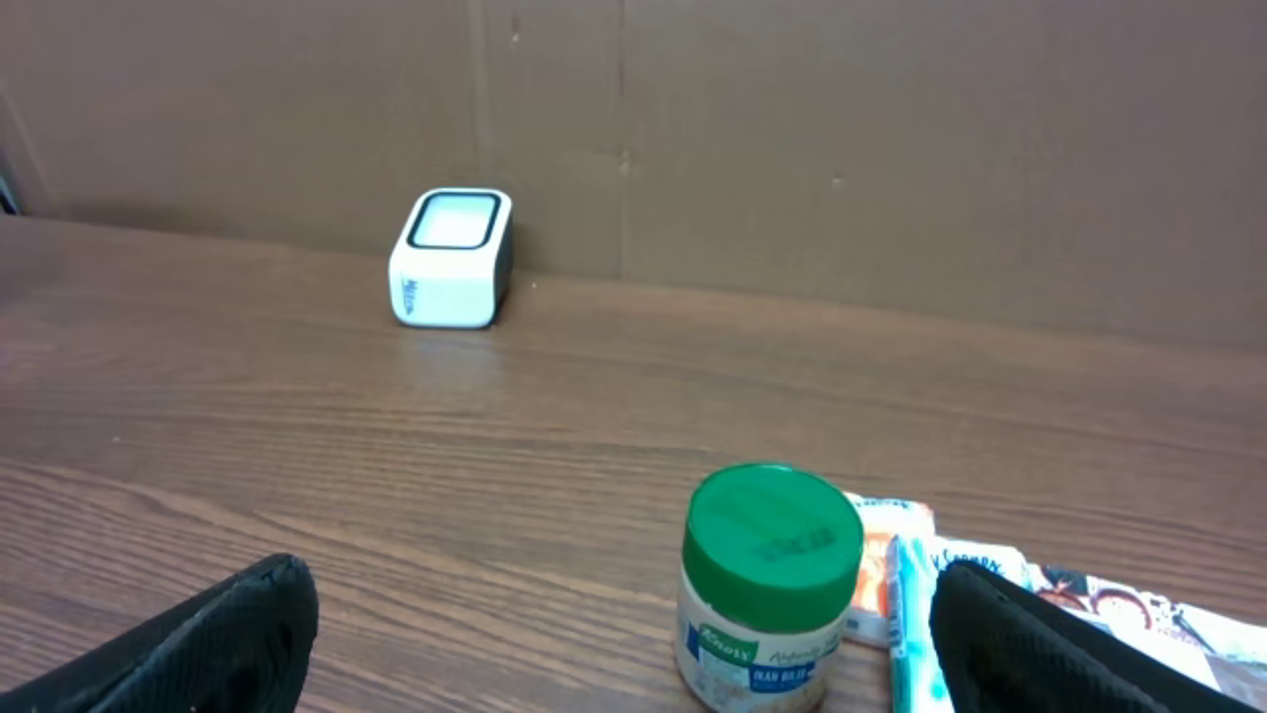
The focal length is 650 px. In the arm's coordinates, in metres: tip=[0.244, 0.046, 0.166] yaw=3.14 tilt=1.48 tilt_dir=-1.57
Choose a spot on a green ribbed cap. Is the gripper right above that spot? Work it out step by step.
Green ribbed cap: pixel (773, 545)
Where the gripper would land: below the image
Gap right in the image ~ 0.052 m
Gap up in the image ~ 0.099 m
Image right, in the arm's axes = (cos(yaw), sin(yaw)) = (cos(3.14), sin(3.14)) = (-1.000, 0.002)
Image up, in the arm's axes = (-sin(yaw), cos(yaw)) = (-0.002, -1.000)
Move = gap right * image right + gap up * image up = 0.052 * (-1.000, 0.002) + 0.099 * (-0.002, -1.000) = (-0.052, -0.099) m
Target = tip + move = (0.244, 0.046) + (-0.052, -0.099) = (0.192, -0.053) m
Distance to move = sqrt((-0.052)**2 + (-0.099)**2) = 0.112 m
Lined up (within 0.02 m)? 0.112 >= 0.02, so no
